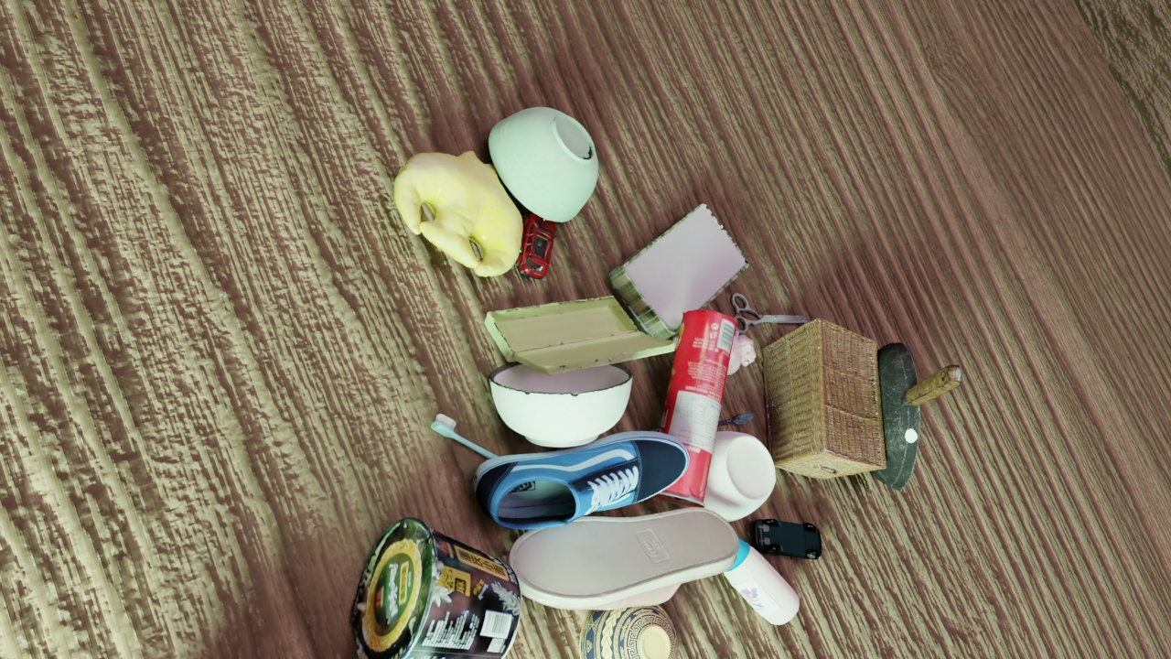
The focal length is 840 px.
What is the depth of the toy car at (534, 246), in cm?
102.1
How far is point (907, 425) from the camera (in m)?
1.07
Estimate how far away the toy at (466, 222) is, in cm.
96.0
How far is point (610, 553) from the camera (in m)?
0.88
